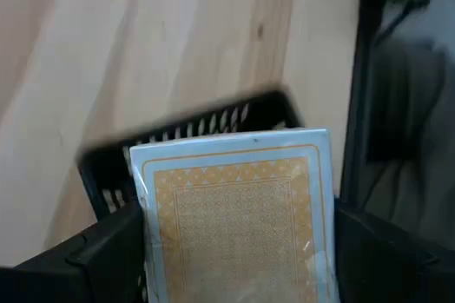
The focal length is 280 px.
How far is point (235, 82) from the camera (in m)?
0.222
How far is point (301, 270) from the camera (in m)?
0.090
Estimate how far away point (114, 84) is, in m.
0.194
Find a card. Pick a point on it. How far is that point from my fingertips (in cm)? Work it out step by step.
Where the fingertips would meet: at (236, 208), depth ≈ 11.0 cm
Card: at (238, 227), depth ≈ 8.9 cm
Forward = object depth - fingertip depth = 8.9 - 11.0 = -2.1 cm
Right of the fingertips ≈ -0.1 cm
Down from the fingertips ≈ 0.2 cm
Distance = sqrt(forward^2 + right^2 + down^2) = sqrt((-2.1)^2 + (-0.1)^2 + 0.2^2) = 2.1 cm
